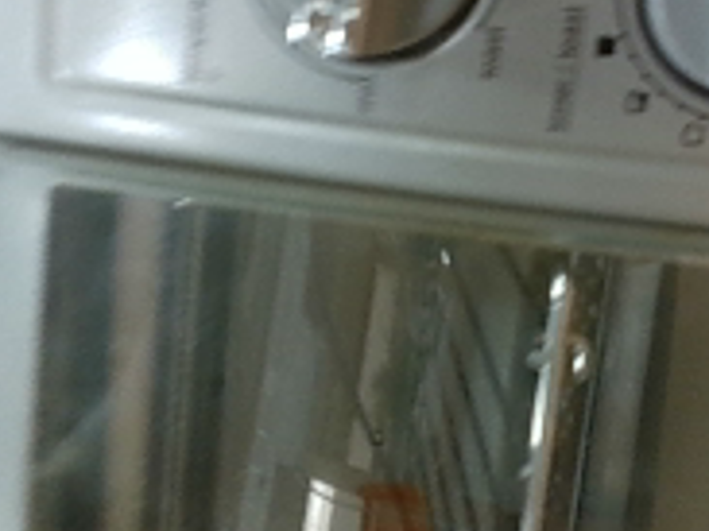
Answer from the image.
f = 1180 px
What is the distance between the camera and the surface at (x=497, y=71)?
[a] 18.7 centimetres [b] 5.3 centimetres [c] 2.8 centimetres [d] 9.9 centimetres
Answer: a
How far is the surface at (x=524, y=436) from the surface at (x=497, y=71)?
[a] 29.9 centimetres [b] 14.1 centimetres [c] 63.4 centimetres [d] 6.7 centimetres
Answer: d
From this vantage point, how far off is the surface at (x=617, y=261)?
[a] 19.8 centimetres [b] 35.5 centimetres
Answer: a
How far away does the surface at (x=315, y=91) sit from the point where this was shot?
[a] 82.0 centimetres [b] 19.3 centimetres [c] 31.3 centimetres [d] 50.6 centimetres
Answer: b
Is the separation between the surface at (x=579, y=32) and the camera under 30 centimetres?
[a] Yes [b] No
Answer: a
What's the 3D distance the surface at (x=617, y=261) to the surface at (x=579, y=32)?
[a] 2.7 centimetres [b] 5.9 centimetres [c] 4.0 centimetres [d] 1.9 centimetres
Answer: c
